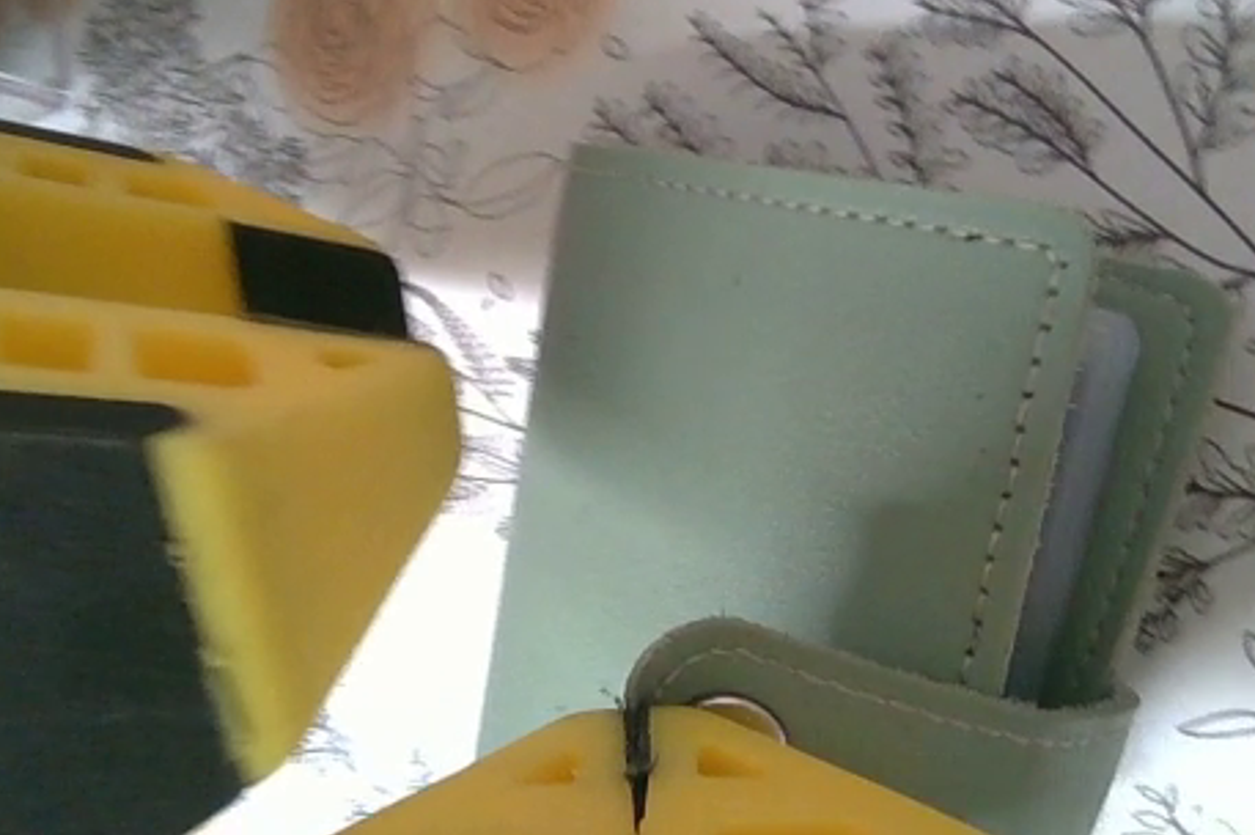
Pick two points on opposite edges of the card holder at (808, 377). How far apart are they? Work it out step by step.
Real size ≈ 7.2 cm
Opposite edges: (528, 429), (1150, 555)
Apparent size = √((1150 − 528)² + (555 − 429)²) = 635 px
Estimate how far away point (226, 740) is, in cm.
8.8
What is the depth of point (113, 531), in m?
0.076
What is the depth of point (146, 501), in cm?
7.6
